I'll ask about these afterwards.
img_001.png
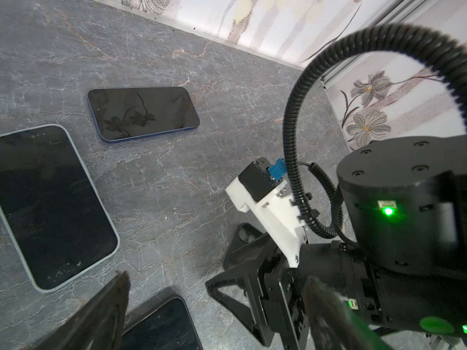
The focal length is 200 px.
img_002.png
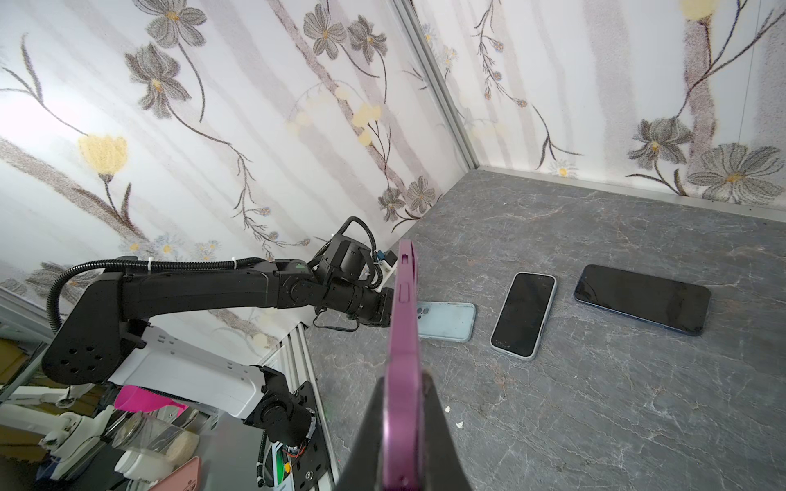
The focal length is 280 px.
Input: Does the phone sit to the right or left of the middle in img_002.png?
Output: right
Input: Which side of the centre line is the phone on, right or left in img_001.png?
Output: left
